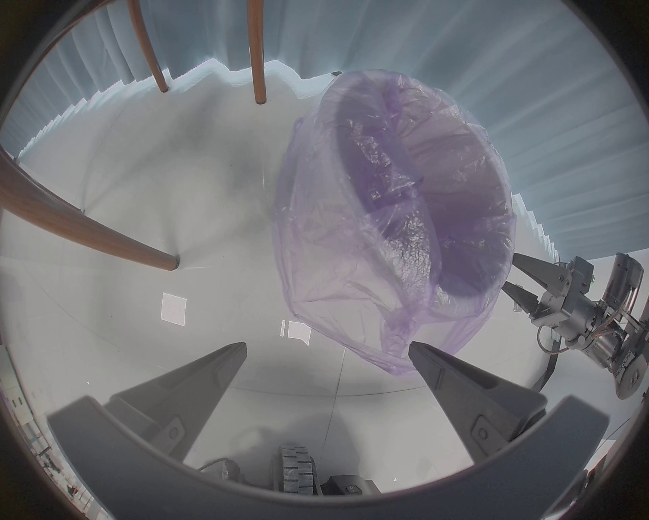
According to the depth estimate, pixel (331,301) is 32 cm from the camera.
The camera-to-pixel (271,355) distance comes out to 28 cm.
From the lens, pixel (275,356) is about 29 cm away.
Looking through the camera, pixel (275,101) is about 34 cm away.
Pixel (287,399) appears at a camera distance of 28 cm.
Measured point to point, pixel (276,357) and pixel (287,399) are 9 cm apart.
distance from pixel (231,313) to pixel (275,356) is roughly 11 cm
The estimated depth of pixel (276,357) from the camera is 29 cm.
